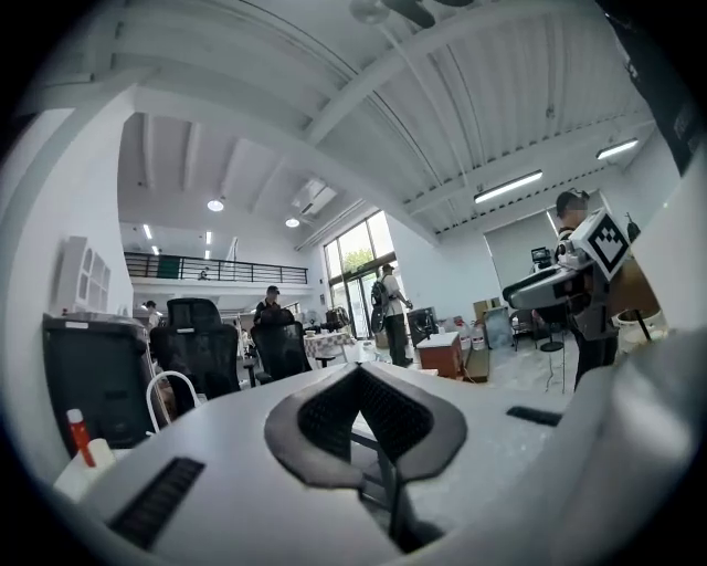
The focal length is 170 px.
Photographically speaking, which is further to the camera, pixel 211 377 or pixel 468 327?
pixel 468 327

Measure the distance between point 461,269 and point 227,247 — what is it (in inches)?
319.23

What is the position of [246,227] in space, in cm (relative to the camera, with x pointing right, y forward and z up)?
(-459.6, 614.8, 229.2)

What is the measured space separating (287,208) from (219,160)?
3.241 meters

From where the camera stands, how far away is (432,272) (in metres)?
4.298

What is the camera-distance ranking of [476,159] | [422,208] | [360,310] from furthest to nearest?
[360,310], [422,208], [476,159]

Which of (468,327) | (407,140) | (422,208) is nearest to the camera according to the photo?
(407,140)

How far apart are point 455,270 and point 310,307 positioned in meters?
5.976

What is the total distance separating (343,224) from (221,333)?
6250 mm

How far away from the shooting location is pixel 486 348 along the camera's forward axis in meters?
2.803

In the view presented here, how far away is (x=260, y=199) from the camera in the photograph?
5.667 meters

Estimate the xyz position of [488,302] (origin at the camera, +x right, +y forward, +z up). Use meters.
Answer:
(3.113, 3.304, -0.492)

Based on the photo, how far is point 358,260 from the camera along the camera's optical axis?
20.581 feet

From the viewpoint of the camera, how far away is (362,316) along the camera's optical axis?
5.967 metres

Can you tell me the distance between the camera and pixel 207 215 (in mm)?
4886

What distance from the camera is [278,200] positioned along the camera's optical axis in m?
6.003

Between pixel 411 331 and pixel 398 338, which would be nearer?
pixel 398 338

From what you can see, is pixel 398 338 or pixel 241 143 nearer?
pixel 398 338

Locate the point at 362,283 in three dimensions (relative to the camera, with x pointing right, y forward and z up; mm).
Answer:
(256, 6106, -79)

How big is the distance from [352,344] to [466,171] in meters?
3.247

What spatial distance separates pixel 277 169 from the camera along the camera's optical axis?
4594mm

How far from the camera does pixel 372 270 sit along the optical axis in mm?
5806

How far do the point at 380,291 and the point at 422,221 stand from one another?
1.747m
